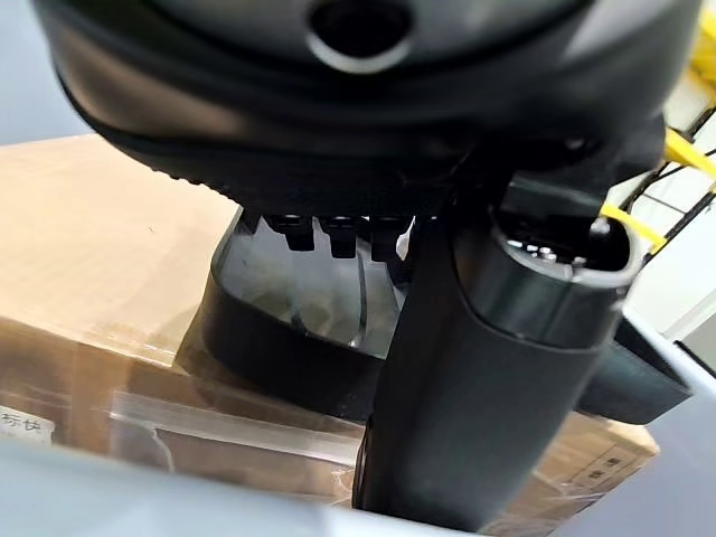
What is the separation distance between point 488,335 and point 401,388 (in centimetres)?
3.3

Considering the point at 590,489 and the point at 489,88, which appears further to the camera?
the point at 590,489

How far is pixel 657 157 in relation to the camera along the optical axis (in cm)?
7.0

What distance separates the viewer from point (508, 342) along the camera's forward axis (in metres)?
0.07

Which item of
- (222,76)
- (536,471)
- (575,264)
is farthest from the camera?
(536,471)

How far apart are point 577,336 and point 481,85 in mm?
53

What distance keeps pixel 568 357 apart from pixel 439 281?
0.106 ft

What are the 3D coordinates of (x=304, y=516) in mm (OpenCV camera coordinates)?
(-17, 57, 83)

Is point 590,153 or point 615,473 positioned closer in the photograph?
point 590,153

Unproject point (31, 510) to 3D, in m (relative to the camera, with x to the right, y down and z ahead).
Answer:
(-0.066, 0.044, 0.063)

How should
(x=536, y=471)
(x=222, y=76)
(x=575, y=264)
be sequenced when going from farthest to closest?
(x=536, y=471)
(x=575, y=264)
(x=222, y=76)

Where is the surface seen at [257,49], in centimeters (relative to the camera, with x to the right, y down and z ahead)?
(-1.6, -3.2, 4.6)

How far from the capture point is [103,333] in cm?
15.4

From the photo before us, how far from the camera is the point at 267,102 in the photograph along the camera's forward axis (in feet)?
0.17

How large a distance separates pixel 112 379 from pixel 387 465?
0.453ft

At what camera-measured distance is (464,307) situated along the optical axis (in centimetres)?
7.3

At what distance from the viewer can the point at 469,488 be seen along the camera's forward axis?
0.10 metres

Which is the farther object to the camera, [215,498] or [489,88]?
[215,498]

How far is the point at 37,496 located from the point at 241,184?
0.07 metres

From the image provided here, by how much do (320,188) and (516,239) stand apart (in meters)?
0.04

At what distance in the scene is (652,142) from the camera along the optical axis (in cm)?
6.7

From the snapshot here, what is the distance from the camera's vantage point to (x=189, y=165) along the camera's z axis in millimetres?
63

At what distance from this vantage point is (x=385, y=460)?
0.10 m
